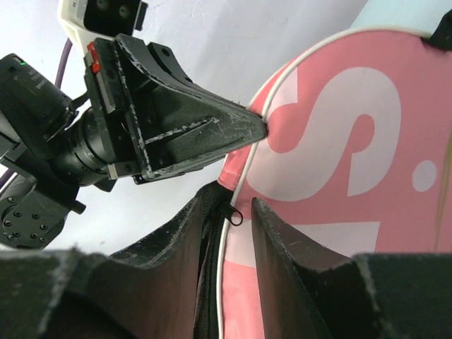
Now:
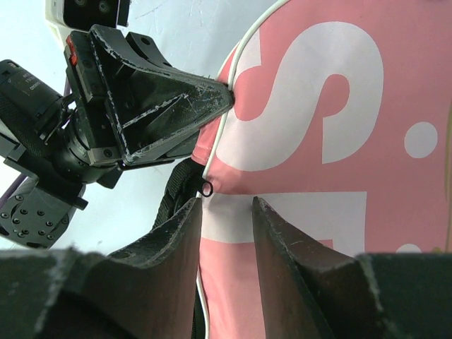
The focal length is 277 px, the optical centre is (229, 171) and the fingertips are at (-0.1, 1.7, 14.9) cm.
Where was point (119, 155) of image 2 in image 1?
[139, 170]
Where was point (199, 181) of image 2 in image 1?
[228, 209]
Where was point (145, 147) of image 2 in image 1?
[169, 167]
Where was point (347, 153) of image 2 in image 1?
[369, 187]
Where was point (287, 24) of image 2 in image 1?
[324, 66]
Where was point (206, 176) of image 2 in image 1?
[235, 203]
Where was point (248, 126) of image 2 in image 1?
[280, 158]
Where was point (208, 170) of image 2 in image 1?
[237, 197]
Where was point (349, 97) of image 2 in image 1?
[374, 136]
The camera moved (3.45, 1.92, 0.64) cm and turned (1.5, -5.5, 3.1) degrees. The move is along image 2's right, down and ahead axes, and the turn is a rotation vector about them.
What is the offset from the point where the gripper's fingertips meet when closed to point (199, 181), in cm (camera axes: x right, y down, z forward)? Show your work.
Same point in image 1: (228, 209)
Lens distortion: small
Without the rotation = (228, 209) rotated by (-1.5, 5.5, -3.1) degrees = (257, 216)
Parallax in x = 257 − 199 = 58 px
Pixels from centre = 257 − 229 = 28 px
Depth = (focal length × move right − pixels from centre × move ahead) / parallax = (277 × 3.45 − 28 × 0.64) / 58 = (955.65 − 17.92) / 58 = 937.73 / 58 = 16.2 cm
Right of the camera = (x − centre x) × depth / focal length = (199 − 229) × 16.2 / 277 = -1.8 cm
Down from the camera = (y − centre y) × depth / focal length = (181 − 171) × 16.2 / 277 = 0.6 cm
From the fingertips = (right, down, depth) − fingertips = (-1.8, 0.6, 16.2) − (-0.1, 1.7, 14.9) = (-1.7, -1.1, 1.3) cm
Is that point where the fingertips would close? no
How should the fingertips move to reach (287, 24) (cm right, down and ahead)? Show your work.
Same point in image 1: (324, 66)
Lens distortion: small
Without the rotation = (324, 66) rotated by (-1.5, 5.5, -3.1) degrees = (348, 65)
Parallax in x = 348 − 287 = 61 px
Pixels from centre = 348 − 229 = 119 px
Depth = (focal length × move right − pixels from centre × move ahead) / parallax = (277 × 3.45 − 119 × 0.64) / 61 = (955.65 − 76.16) / 61 = 879.49 / 61 = 14.4 cm
Right of the camera = (x − centre x) × depth / focal length = (287 − 229) × 14.4 / 277 = 3.0 cm
Down from the camera = (y − centre y) × depth / focal length = (24 − 171) × 14.4 / 277 = -7.6 cm
From the fingertips = (right, down, depth) − fingertips = (3.0, -7.6, 14.4) − (-0.1, 1.7, 14.9) = (3.1, -9.3, -0.5) cm
Is that point where the fingertips would close? no
